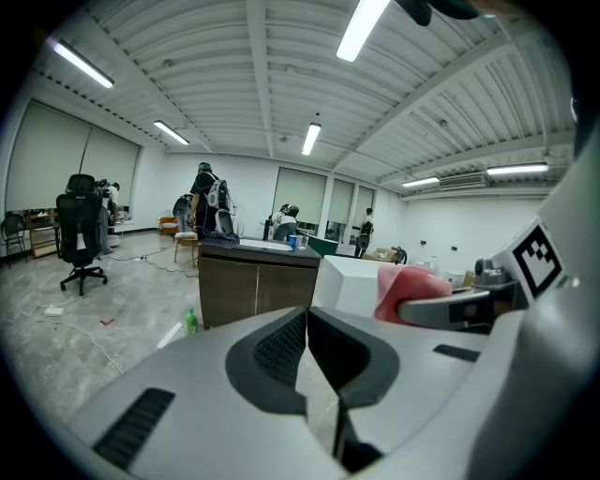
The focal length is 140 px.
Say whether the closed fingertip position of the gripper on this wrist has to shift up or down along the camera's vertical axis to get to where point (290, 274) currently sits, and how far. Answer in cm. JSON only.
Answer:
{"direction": "down", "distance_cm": 16.8}

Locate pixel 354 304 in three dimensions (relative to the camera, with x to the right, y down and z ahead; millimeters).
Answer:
(514, 630, 1283)

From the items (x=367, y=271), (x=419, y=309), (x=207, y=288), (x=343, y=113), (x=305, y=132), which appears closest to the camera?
(x=419, y=309)

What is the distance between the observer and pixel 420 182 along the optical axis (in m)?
3.062

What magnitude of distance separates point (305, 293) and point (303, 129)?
10.419 feet

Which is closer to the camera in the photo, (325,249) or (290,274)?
(290,274)

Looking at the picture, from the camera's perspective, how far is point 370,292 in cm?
129.6

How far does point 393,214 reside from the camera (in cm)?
483.2

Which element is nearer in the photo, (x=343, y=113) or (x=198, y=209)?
(x=198, y=209)

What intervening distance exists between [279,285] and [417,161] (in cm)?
411.5

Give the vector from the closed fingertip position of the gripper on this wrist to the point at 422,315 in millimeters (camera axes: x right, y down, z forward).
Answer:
(119, 26, 4)

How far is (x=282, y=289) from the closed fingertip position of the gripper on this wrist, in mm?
857

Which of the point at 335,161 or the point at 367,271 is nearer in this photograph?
the point at 367,271

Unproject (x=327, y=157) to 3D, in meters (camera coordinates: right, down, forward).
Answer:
(0.729, -2.404, 3.744)

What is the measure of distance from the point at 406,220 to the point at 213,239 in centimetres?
611.8

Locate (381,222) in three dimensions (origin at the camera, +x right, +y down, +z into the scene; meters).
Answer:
(2.864, -0.637, 4.791)

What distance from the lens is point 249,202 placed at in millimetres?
4075

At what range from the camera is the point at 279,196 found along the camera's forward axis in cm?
432.4

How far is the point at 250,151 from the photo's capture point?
12.129 feet

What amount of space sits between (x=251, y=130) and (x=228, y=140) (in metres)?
0.948

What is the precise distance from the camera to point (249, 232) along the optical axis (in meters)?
4.157

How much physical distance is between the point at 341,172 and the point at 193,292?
4742 millimetres

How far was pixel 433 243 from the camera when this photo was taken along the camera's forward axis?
3612 mm

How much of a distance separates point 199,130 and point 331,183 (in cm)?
409.2

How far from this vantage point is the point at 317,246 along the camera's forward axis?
388.4 cm

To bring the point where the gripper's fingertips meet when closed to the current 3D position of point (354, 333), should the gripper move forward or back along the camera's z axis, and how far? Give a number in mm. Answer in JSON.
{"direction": "back", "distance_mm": 48}

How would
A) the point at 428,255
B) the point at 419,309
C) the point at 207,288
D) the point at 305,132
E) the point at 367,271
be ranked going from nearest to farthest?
the point at 419,309 < the point at 207,288 < the point at 367,271 < the point at 305,132 < the point at 428,255
